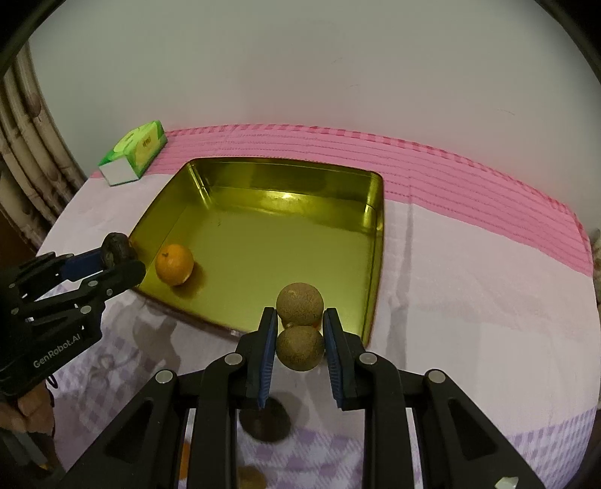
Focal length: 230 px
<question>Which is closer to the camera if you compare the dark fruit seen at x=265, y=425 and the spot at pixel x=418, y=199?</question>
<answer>That's the dark fruit seen at x=265, y=425.</answer>
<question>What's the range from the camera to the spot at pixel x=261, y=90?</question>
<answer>0.328m or so.</answer>
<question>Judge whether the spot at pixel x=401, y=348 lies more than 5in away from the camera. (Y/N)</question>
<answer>Y</answer>
